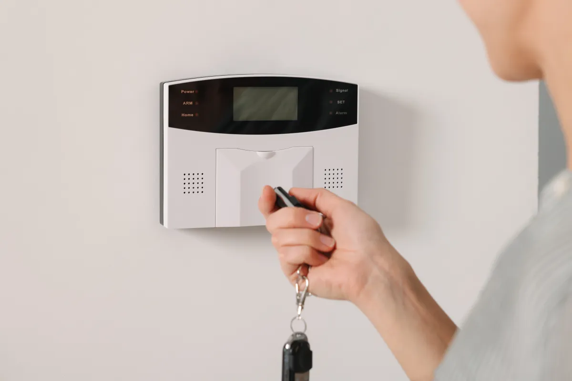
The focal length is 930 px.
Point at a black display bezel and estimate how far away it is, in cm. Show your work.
Location: (219, 105)
Endpoints: (169, 106), (357, 105)
Size in pixels = sqrt((357 - 169)^2 + (106 - 105)^2) = 188 px
True size ≈ 16.5 cm
Depth = focal length * true size / size in pixels = 930 * 16.5 / 188 = 81.6 cm
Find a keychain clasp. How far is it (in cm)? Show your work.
Location: (302, 292)
Endpoints: (299, 318), (301, 266)
Size in pixels = sqrt((301 - 299)^2 + (318 - 266)^2) = 52 px
True size ≈ 3.7 cm
Depth = focal length * true size / size in pixels = 930 * 3.7 / 52 = 66.2 cm
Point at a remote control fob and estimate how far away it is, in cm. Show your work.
Location: (294, 203)
Endpoints: (274, 189), (330, 234)
Size in pixels = sqrt((330 - 274)^2 + (234 - 189)^2) = 72 px
True size ≈ 5.4 cm
Depth = focal length * true size / size in pixels = 930 * 5.4 / 72 = 69.8 cm
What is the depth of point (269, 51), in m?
0.837
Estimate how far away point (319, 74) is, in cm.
85.4
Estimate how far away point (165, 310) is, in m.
0.827
